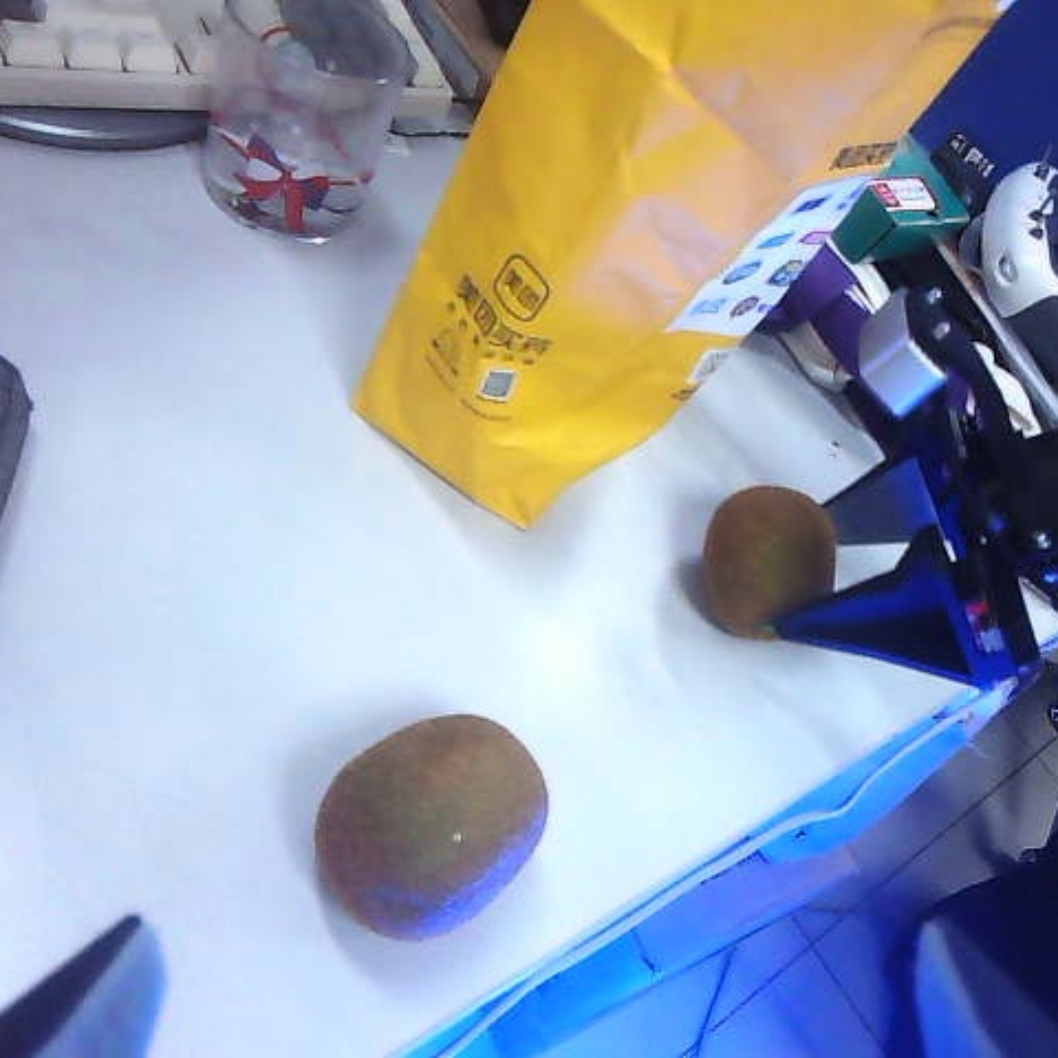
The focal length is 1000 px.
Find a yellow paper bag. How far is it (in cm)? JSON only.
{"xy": [668, 153], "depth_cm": 30.2}
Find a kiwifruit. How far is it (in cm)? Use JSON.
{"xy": [428, 825], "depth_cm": 28.1}
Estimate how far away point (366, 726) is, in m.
0.35
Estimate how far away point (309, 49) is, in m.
0.48
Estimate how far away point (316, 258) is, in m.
0.47
